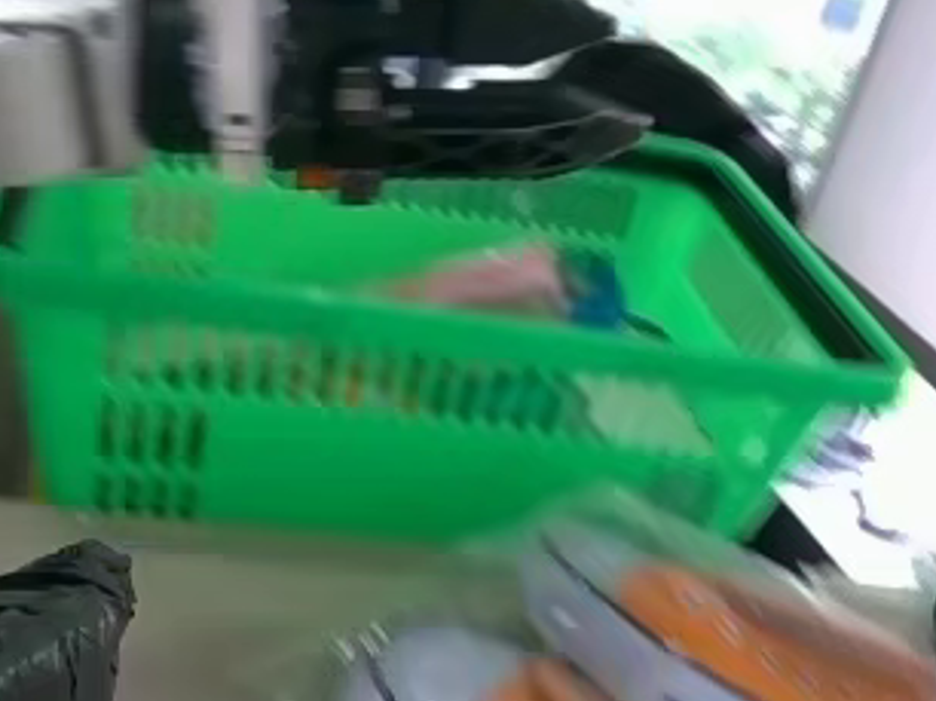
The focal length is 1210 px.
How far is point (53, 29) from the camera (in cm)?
30.6
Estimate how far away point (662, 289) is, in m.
0.710
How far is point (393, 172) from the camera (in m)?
0.344
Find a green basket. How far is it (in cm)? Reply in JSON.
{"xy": [218, 365], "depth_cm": 46.9}
